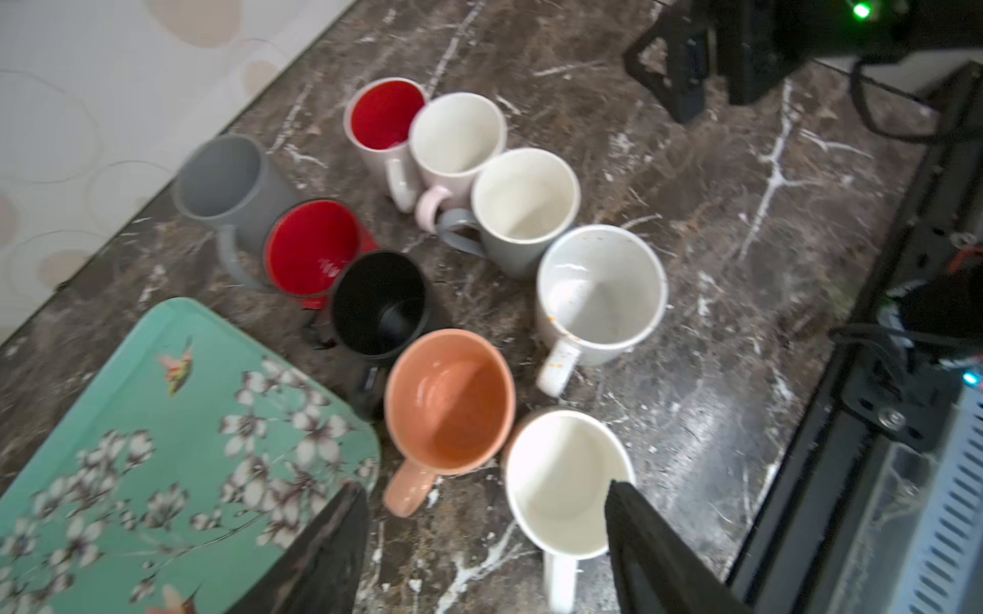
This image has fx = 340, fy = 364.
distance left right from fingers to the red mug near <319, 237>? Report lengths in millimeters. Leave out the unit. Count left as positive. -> +159
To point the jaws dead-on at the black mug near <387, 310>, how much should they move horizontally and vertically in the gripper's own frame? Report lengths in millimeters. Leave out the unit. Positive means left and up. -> +97, -69
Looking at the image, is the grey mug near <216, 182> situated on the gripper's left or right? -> left
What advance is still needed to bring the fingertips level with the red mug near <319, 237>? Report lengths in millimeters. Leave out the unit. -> 266
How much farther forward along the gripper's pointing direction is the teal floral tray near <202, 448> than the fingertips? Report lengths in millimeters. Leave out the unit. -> 179
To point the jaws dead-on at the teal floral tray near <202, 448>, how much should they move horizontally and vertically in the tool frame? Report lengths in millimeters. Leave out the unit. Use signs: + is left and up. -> +270, -173
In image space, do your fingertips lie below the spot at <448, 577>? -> no
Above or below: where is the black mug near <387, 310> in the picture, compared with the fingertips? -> above
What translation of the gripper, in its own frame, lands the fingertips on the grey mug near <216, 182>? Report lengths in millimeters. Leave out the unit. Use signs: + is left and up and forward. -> +239, +44, +265
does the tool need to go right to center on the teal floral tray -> no
